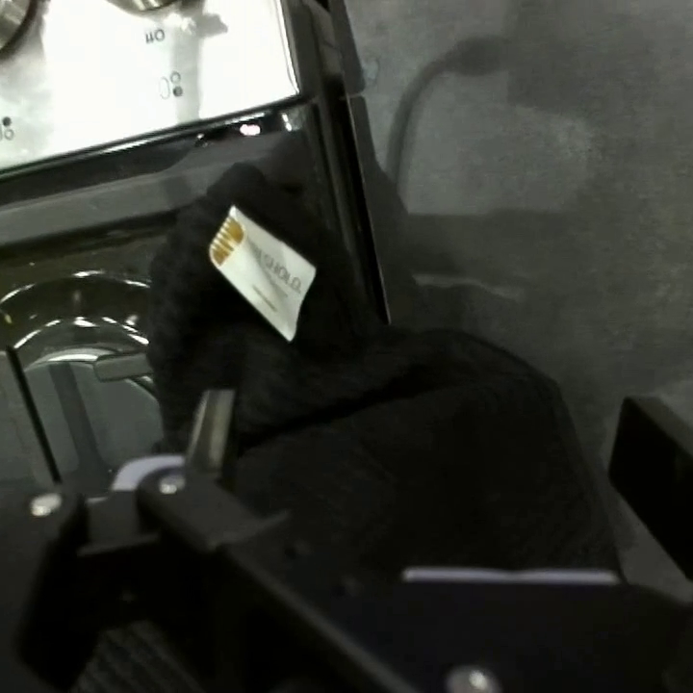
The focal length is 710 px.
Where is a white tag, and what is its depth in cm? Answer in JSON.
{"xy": [268, 273], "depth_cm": 23.0}
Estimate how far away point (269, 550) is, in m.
0.091
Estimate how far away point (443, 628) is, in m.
0.076
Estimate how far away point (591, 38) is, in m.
0.301
